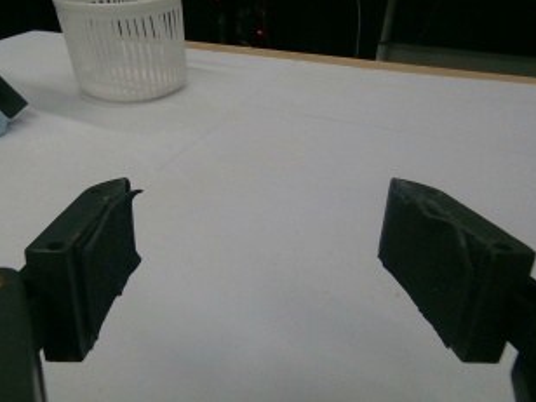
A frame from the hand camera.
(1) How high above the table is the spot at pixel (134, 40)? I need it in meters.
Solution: 0.062 m.
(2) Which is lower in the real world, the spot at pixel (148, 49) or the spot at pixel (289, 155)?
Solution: The spot at pixel (289, 155).
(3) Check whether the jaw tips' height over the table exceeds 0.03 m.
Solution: Yes.
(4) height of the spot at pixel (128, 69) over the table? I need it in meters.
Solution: 0.036 m.
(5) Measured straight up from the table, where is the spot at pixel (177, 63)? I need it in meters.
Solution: 0.031 m.
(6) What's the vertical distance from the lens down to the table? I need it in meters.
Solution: 0.148 m.
